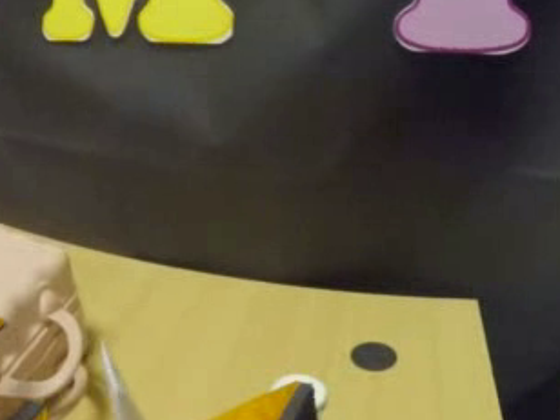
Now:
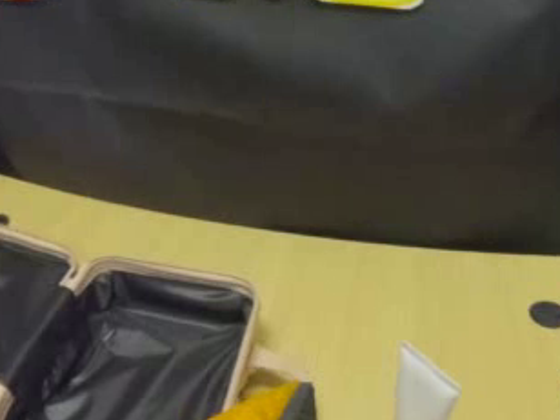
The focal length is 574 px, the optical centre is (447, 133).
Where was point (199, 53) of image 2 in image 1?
[68, 94]
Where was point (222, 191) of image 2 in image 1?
[96, 223]
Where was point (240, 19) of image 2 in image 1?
[95, 61]
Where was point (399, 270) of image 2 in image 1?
[240, 302]
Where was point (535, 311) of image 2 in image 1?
[359, 352]
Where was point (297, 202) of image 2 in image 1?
[156, 234]
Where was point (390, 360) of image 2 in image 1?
[189, 385]
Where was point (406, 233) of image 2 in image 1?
[258, 267]
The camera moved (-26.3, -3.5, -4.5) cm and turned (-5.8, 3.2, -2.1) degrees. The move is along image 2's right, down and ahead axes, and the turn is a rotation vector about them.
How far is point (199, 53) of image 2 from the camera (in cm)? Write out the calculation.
Same point in image 1: (68, 94)
Lens distortion: too large to triangulate
Depth by eye ≈ 70.2 cm
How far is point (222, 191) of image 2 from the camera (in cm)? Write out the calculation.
Same point in image 1: (96, 223)
Lens distortion: too large to triangulate
Depth by eye ≈ 78.1 cm
